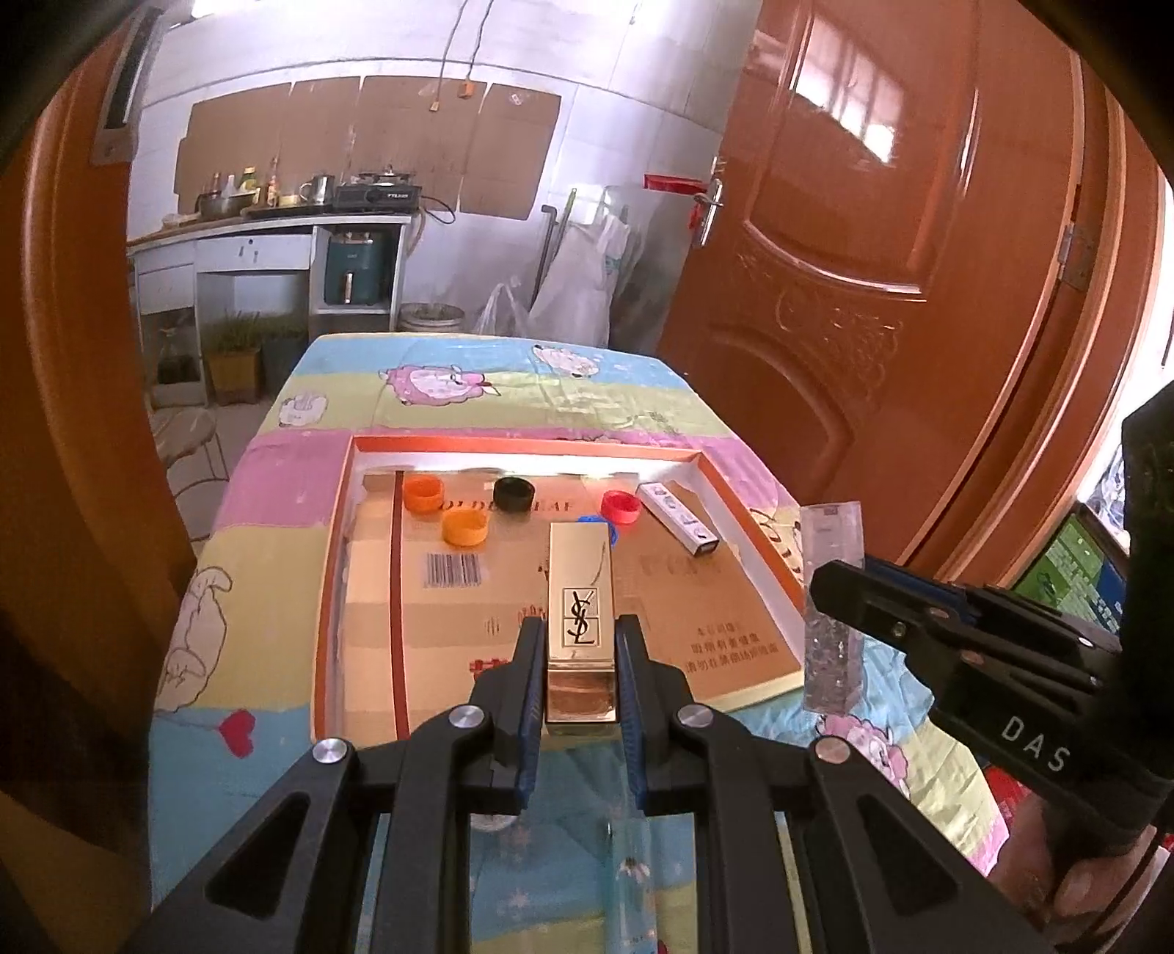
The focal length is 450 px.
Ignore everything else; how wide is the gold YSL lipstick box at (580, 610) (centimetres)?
~1.7 cm.
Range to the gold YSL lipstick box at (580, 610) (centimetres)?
~11.7 cm.
